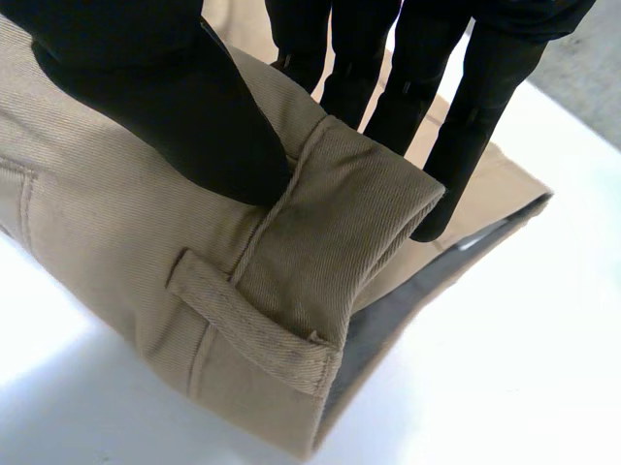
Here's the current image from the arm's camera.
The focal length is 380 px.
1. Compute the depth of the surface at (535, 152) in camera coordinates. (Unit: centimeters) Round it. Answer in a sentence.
The surface at (535, 152) sits 41cm from the camera.
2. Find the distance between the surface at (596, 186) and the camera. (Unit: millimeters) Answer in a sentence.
Relative to the camera, the surface at (596, 186) sits at a depth of 423mm.
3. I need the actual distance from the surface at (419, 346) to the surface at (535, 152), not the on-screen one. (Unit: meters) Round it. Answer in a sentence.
Going straight from the surface at (419, 346) to the surface at (535, 152) covers 0.33m.
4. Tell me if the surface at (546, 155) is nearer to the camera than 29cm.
no
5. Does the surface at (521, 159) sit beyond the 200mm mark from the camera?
yes
